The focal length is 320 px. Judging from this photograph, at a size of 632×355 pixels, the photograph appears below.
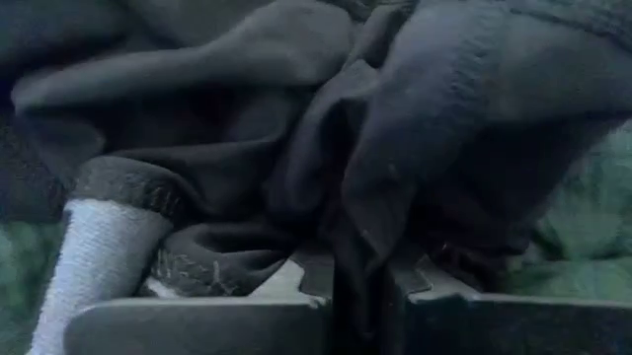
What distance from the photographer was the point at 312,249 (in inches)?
3.14

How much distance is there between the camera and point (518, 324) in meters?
0.04

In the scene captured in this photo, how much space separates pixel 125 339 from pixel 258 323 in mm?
15

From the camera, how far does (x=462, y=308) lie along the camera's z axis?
0.04m

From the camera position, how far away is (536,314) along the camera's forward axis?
0.115ft

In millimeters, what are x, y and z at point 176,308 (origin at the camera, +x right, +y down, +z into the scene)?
(-15, 14, 34)

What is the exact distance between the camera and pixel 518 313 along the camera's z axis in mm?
35

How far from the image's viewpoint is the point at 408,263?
0.07 metres

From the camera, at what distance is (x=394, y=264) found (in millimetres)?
72

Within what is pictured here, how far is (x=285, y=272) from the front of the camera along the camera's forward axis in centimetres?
6.8

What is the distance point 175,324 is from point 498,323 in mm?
35

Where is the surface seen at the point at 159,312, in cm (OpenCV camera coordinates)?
(-1.7, 1.4, 3.4)
